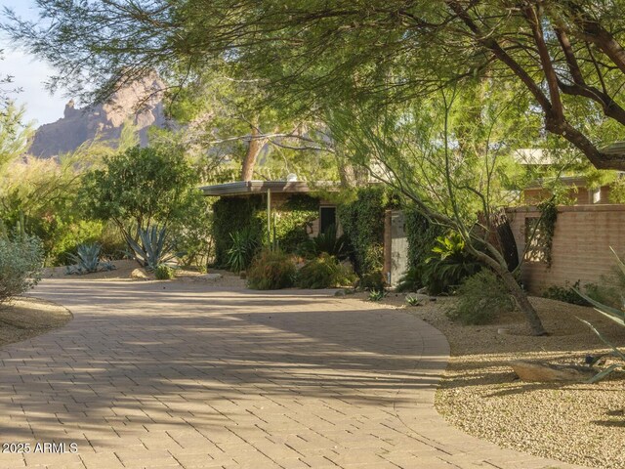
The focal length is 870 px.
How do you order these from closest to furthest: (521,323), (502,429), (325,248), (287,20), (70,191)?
(502,429) → (287,20) → (521,323) → (325,248) → (70,191)

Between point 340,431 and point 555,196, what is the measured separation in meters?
10.8

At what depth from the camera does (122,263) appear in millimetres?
31125

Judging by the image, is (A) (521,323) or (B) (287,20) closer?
(B) (287,20)

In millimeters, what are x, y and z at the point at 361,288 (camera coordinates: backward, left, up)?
(-21109, -1203, -1322)

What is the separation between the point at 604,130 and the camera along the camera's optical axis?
44.1ft

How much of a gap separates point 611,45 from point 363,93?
10.8ft

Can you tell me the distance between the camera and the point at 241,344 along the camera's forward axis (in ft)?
40.0

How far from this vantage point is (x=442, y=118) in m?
13.8

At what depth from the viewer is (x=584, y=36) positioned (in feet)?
31.0

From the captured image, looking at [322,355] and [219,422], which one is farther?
[322,355]

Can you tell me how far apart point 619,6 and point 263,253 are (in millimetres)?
15335

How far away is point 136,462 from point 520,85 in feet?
31.7

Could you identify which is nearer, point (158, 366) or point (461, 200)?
point (158, 366)

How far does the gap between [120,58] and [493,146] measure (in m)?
8.41

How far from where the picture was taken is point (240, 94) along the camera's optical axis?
44.7 feet

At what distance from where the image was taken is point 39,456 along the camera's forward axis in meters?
6.12

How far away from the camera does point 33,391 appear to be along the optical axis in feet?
27.9

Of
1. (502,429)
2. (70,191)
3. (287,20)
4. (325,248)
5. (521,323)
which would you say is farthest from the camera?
(70,191)

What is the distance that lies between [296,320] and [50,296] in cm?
756

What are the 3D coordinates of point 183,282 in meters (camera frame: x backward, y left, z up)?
(-26.03, 3.89, -1.45)

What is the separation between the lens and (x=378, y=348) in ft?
38.8

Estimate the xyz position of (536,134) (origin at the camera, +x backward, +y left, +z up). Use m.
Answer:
(-14.95, -3.87, 1.73)
